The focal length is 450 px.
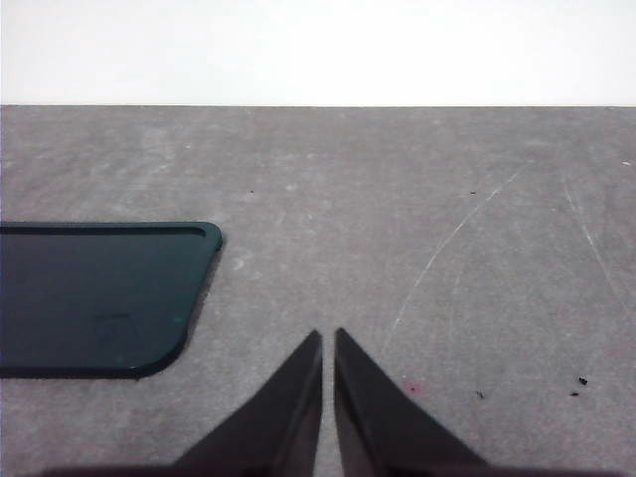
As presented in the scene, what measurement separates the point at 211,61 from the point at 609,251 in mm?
565

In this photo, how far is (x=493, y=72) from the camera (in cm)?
66.1

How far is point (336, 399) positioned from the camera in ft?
0.371

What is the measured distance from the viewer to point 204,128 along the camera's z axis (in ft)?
2.008

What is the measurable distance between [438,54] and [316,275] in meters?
0.458

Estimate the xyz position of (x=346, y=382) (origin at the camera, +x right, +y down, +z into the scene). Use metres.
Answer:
(0.004, 0.030, 0.094)

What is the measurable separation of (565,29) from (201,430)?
2.242 ft

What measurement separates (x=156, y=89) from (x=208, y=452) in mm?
709

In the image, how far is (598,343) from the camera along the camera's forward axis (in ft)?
0.928

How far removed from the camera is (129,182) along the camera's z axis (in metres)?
0.474

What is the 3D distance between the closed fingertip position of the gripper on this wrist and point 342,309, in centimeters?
18.7

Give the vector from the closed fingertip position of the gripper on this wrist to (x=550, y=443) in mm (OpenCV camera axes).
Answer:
(111, 74, 103)

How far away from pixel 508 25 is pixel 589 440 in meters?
0.577

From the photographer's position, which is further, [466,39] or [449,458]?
[466,39]

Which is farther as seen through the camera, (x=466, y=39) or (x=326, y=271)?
(x=466, y=39)

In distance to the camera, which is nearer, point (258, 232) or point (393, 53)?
point (258, 232)

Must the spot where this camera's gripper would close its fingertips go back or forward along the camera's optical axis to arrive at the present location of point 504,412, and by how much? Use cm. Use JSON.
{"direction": "forward", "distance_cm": 11.8}

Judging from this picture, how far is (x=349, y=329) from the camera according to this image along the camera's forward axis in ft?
0.962

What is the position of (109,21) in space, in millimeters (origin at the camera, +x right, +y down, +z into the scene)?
(-305, -305, 635)

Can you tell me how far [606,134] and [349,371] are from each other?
2.107 feet

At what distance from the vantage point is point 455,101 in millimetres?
685

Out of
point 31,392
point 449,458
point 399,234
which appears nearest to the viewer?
point 449,458

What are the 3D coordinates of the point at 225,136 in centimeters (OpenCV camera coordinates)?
(-13.2, -13.2, 58.6)

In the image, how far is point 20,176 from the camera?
485mm

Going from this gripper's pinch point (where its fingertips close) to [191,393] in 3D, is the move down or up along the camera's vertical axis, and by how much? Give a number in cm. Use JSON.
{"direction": "down", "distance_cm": 5.8}

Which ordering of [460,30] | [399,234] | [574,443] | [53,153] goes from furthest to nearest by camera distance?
[460,30] → [53,153] → [399,234] → [574,443]

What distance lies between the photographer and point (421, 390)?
253mm
